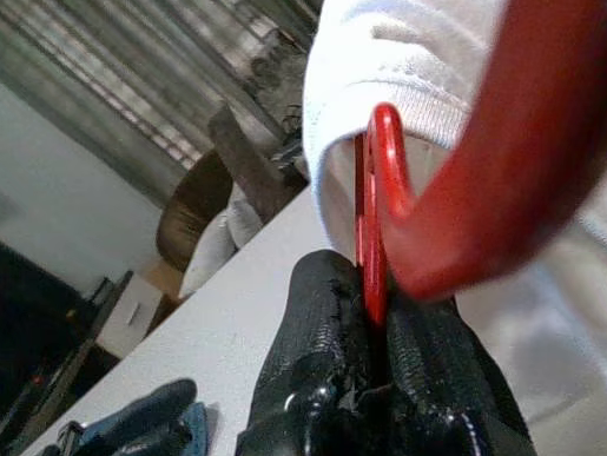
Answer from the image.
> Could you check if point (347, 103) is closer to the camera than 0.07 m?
No.
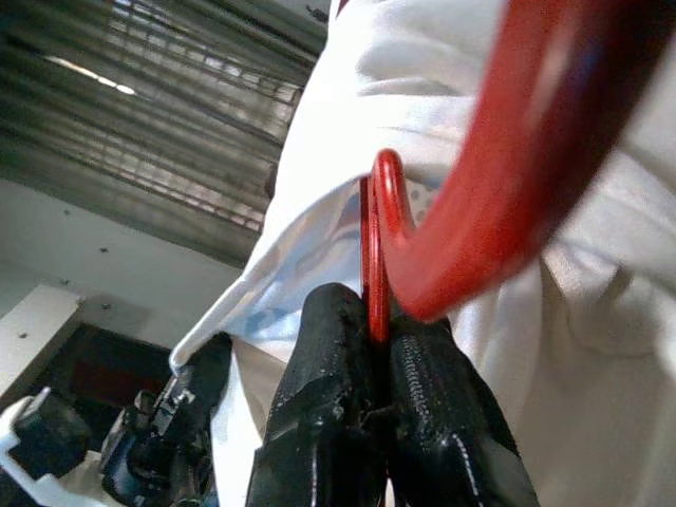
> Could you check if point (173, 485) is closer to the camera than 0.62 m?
Yes.
